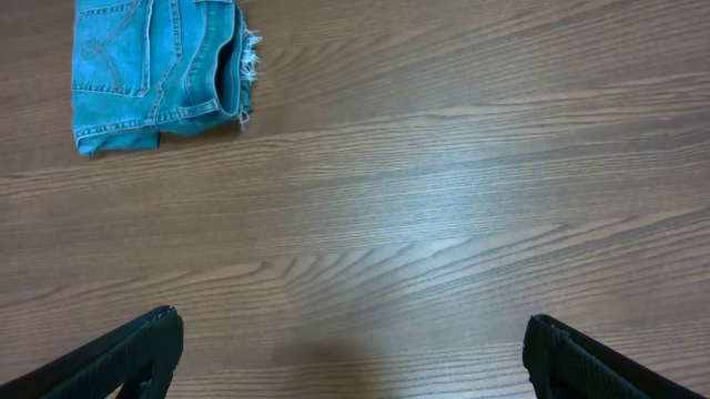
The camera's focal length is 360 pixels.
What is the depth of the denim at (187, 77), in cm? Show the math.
Actual span ~ 23.4 cm
Opposite edges: (72, 77), (254, 77)
Apparent span = 254 - 72 = 182 px
Distance from the camera = focal length * actual span / apparent span = 360 * 23.4 / 182 = 46.3 cm
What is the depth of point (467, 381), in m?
0.392
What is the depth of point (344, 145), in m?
0.458
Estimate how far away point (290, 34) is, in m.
0.497
